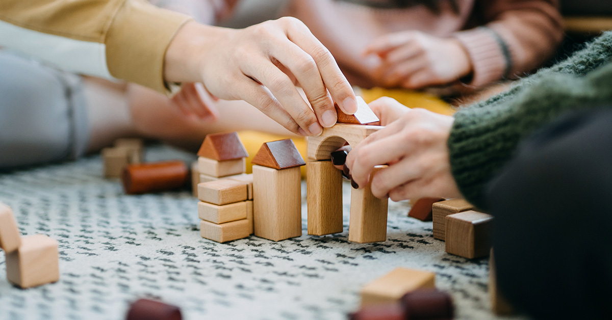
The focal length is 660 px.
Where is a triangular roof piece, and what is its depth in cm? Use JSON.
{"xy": [278, 155], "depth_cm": 55.1}
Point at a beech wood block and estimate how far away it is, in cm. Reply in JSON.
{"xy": [396, 286], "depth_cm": 43.3}
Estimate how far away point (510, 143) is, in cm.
43.4
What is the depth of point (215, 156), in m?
0.596
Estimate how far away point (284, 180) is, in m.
0.554
